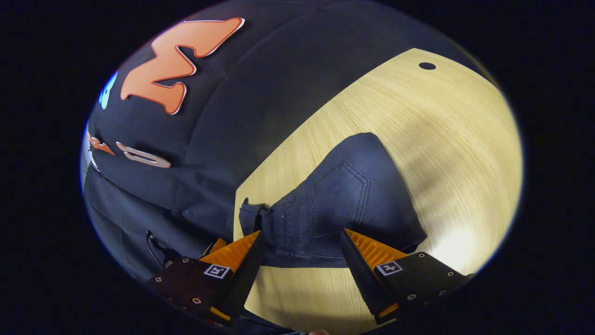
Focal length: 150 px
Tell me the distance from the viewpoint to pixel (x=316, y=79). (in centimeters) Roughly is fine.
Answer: Around 32 cm
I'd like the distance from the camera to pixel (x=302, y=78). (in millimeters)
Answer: Around 312 mm
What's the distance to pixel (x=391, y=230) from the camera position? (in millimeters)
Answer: Around 128 mm
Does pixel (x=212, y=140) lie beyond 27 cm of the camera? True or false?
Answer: True
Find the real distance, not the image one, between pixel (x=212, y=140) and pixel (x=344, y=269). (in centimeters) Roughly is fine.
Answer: Around 52 cm
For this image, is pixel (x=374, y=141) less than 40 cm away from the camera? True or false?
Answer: True
